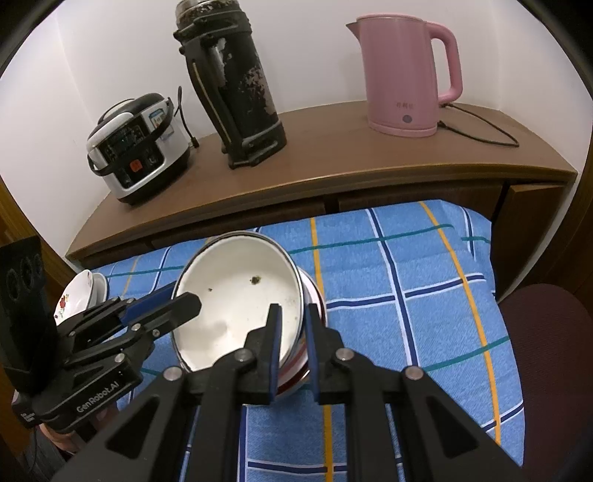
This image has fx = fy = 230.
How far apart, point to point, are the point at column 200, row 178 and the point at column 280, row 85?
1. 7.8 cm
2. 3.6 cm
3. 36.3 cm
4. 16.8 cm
3

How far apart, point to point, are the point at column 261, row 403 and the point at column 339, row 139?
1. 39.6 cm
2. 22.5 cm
1

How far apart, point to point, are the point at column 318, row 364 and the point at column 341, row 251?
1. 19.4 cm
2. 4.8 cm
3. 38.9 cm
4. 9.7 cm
1

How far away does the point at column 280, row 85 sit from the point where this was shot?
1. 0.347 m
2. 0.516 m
2

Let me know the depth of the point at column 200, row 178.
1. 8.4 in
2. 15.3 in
2

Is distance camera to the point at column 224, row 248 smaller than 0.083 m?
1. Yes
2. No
2

